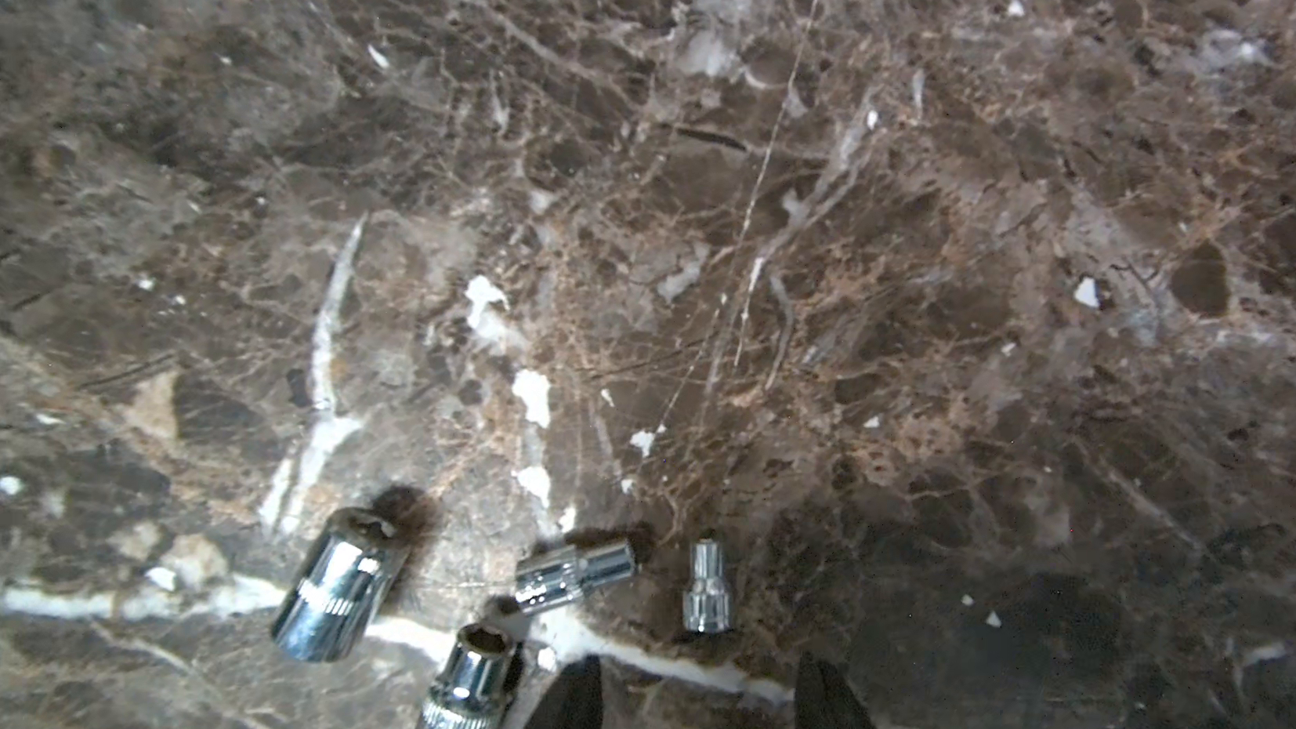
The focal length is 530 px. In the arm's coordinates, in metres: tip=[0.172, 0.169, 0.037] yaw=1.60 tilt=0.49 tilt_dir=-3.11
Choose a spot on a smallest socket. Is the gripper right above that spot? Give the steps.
Smallest socket: pixel (704, 587)
Going straight down, the gripper lands at: (694, 615)
Error right in the picture ≈ 0.002 m
Error up in the picture ≈ 0.006 m
Picture right, in the arm's axes = (cos(yaw), sin(yaw)) = (cos(1.60), sin(1.60)) = (-0.029, 1.000)
Picture up, in the arm's axes = (-sin(yaw), cos(yaw)) = (-1.000, -0.029)
Move = error right * picture right + error up * picture up = 0.002 * (-0.029, 1.000) + 0.006 * (-1.000, -0.029) = (-0.006, 0.002) m
Goal = tip + move = (0.172, 0.169) + (-0.006, 0.002) = (0.166, 0.171) m
Length of the move = sqrt((-0.006)^2 + 0.002^2) = 0.006 m
Lined up (within 0.02 m)? 0.006 < 0.02, so yes
